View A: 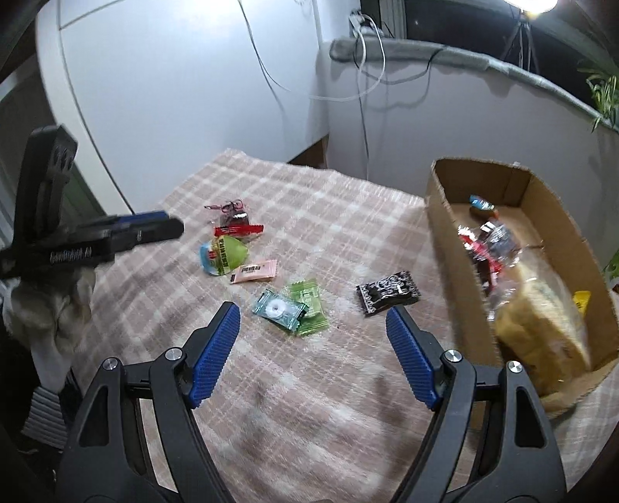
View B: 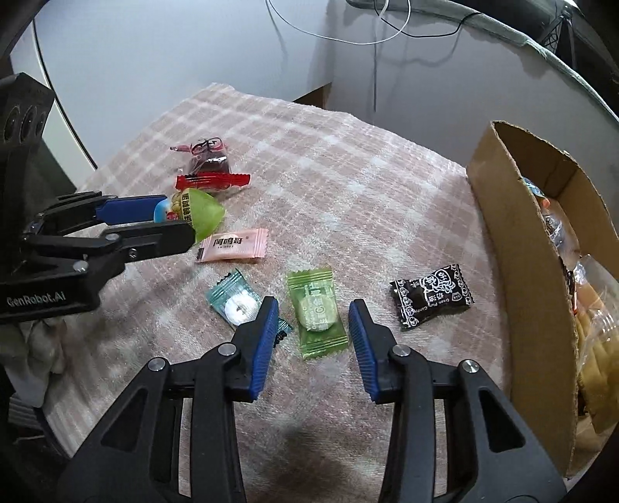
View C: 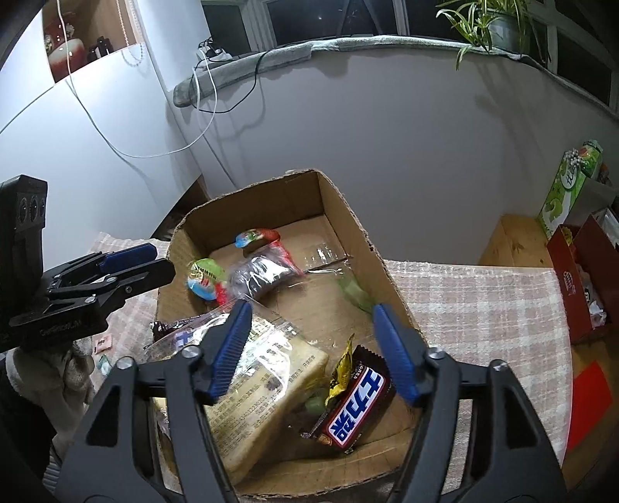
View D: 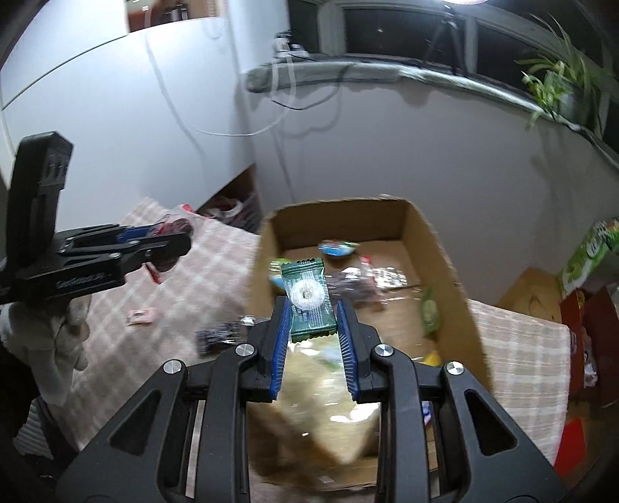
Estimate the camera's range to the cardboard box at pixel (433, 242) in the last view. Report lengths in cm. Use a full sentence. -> The cardboard box at pixel (433, 242) in the last view has a depth from the camera of 20.8 centimetres.
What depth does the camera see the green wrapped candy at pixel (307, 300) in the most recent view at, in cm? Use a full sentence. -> The green wrapped candy at pixel (307, 300) in the most recent view lies at roughly 12.7 centimetres from the camera.
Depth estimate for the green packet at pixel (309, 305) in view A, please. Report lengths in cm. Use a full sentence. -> The depth of the green packet at pixel (309, 305) in view A is 19.1 centimetres.
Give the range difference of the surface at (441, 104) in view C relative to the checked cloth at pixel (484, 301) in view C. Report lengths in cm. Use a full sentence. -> Seen from the camera, the surface at (441, 104) in view C lies further off than the checked cloth at pixel (484, 301) in view C by about 21.3 centimetres.
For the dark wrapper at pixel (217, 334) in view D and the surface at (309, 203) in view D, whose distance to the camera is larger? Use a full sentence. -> Of the dark wrapper at pixel (217, 334) in view D and the surface at (309, 203) in view D, the one with the larger depth is the surface at (309, 203) in view D.
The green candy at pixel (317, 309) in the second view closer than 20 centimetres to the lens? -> Yes
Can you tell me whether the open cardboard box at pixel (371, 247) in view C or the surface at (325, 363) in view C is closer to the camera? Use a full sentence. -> Of the surface at (325, 363) in view C and the open cardboard box at pixel (371, 247) in view C, the one nearer the lens is the surface at (325, 363) in view C.
